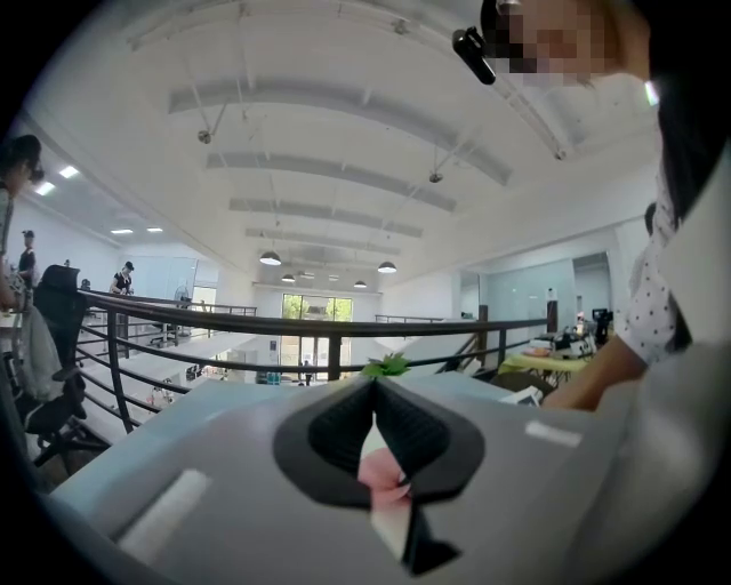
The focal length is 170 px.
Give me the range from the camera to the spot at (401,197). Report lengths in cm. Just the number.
403

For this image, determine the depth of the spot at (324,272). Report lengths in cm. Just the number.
736

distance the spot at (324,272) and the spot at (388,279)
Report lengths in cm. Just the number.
280

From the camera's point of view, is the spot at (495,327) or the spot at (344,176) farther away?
spot at (344,176)

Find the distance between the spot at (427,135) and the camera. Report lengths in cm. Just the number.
210

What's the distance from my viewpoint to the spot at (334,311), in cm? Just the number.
718

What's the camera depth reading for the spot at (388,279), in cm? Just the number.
731

